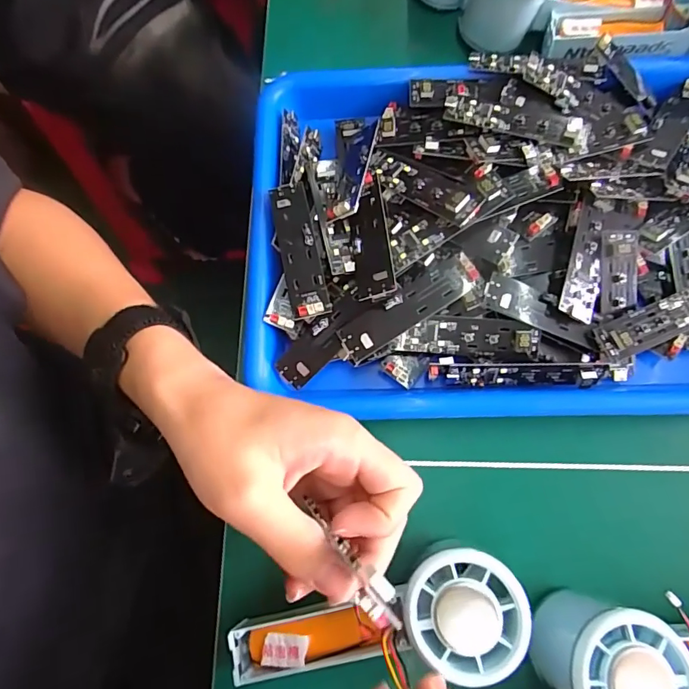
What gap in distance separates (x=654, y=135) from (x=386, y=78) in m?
0.187

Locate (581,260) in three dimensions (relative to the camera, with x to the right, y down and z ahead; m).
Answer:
(0.145, -0.051, 0.288)

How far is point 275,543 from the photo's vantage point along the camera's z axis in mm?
194

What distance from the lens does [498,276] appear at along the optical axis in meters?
0.288

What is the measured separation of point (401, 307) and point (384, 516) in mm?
129

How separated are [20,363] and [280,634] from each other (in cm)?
20.5

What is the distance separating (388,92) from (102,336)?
0.263 meters

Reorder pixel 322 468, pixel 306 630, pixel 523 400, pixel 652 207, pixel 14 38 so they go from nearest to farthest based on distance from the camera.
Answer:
1. pixel 322 468
2. pixel 306 630
3. pixel 523 400
4. pixel 652 207
5. pixel 14 38

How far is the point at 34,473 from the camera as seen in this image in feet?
0.810

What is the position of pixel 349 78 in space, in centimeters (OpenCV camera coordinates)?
(0.4, -19.4, 34.5)

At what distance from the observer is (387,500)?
207 mm

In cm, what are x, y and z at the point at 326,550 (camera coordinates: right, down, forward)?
(-0.7, 8.7, 19.9)

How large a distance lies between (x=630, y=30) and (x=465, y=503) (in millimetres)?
354

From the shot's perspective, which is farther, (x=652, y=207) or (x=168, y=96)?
(x=168, y=96)

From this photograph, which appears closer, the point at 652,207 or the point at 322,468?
the point at 322,468

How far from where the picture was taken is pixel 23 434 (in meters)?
0.244

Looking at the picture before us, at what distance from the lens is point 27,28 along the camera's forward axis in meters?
0.482

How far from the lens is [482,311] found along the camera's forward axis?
28.7 cm

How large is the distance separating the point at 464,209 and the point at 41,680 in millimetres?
343

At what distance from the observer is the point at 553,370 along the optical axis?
281mm

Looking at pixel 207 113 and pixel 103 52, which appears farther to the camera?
pixel 207 113

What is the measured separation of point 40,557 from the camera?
0.803ft

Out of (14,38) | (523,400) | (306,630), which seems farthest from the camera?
(14,38)
